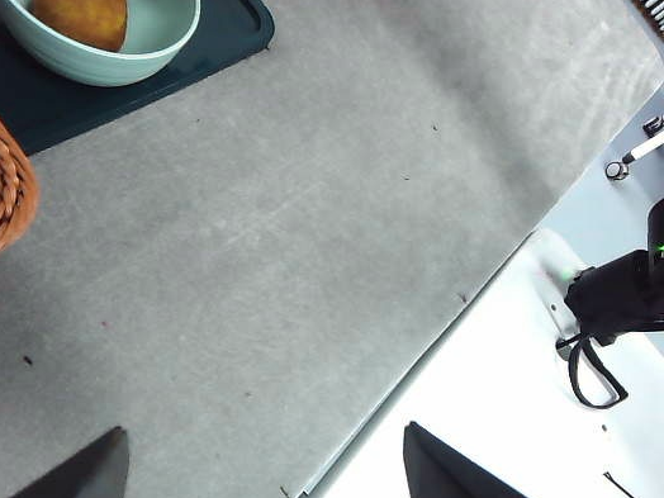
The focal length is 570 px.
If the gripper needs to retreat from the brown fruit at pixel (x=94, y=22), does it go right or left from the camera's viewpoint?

Right.

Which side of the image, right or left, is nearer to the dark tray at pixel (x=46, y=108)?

Left.

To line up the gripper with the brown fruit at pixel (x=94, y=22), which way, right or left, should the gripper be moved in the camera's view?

Left.

